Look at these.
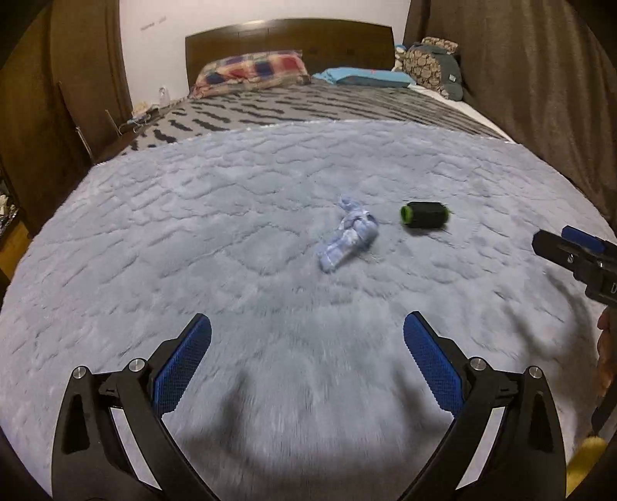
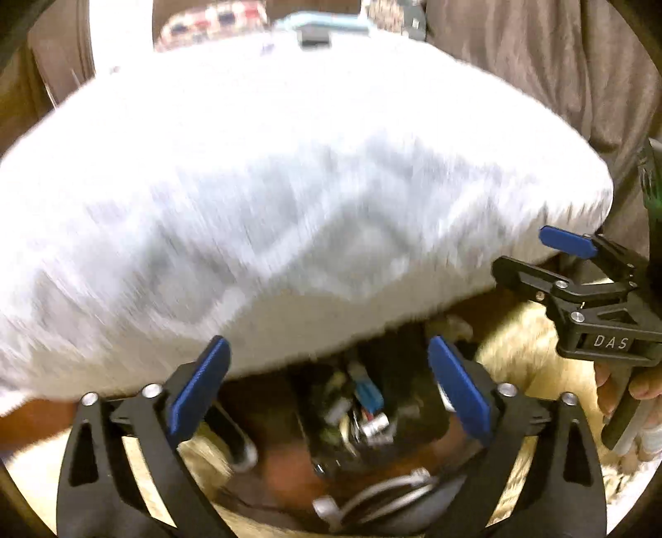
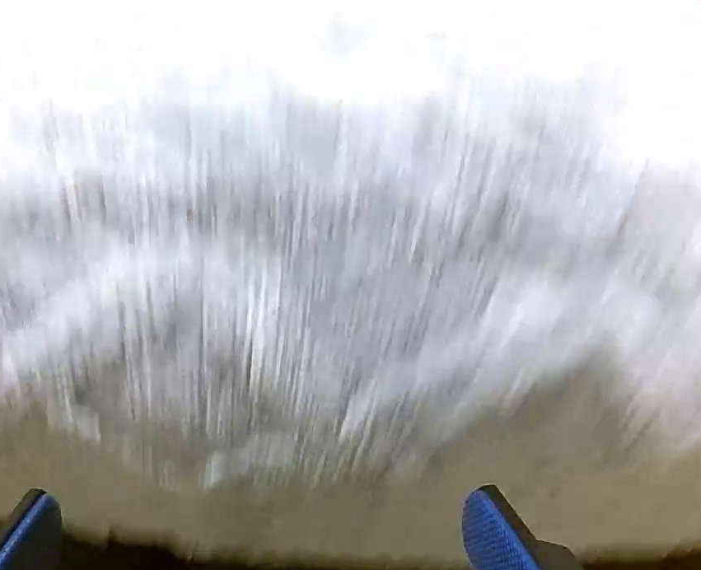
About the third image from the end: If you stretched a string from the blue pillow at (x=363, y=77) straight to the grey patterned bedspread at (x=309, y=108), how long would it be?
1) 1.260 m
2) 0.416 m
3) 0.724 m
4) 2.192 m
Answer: 3
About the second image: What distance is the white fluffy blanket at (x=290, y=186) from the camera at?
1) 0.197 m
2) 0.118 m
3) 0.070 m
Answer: 2
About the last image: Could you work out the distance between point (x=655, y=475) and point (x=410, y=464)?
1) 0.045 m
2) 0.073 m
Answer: 2
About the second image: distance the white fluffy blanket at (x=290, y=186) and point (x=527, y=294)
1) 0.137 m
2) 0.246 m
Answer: 1
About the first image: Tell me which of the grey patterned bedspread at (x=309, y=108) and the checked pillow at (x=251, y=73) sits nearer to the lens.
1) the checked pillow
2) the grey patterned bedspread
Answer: 2
